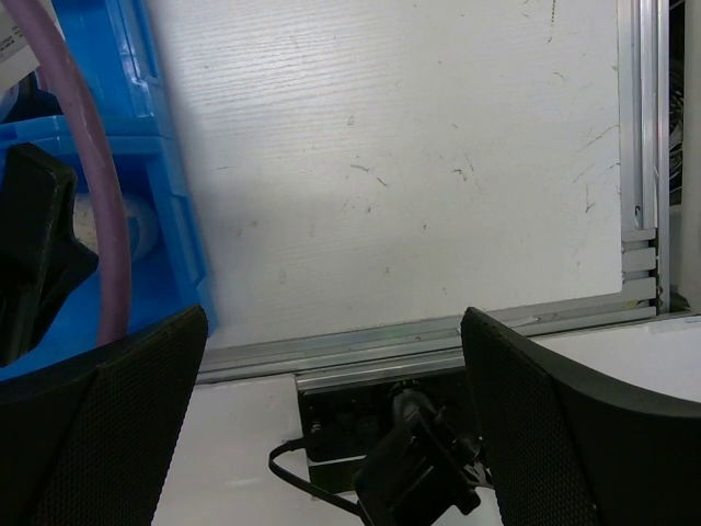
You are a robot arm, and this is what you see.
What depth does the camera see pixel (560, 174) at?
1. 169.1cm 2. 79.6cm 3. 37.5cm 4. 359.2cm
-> 3
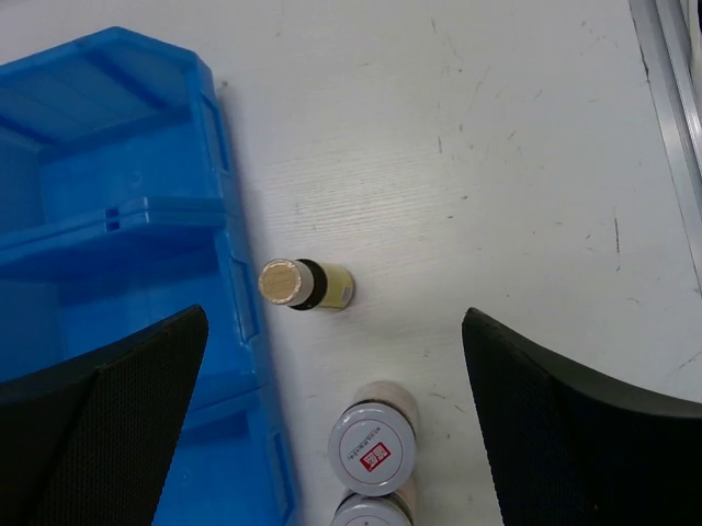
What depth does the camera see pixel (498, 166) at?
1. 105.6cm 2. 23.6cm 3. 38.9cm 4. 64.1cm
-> 3
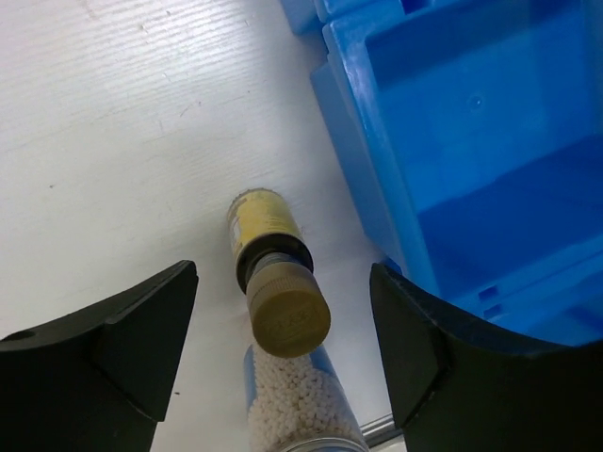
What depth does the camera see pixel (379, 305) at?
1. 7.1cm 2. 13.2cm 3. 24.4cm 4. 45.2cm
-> 2
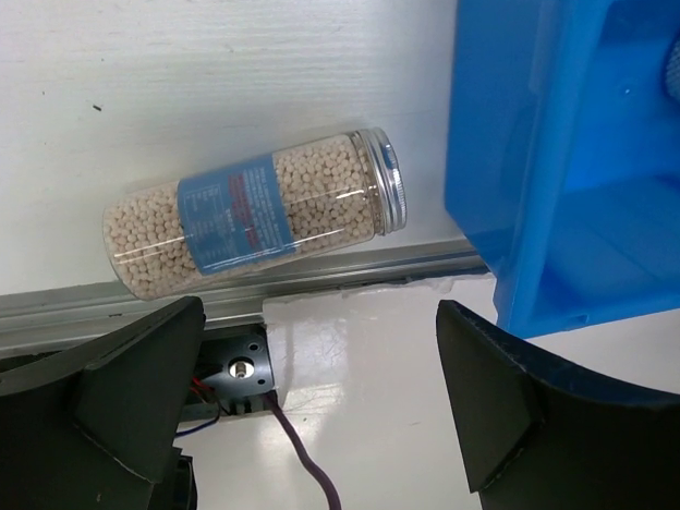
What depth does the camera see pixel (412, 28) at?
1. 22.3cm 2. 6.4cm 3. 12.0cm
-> 1
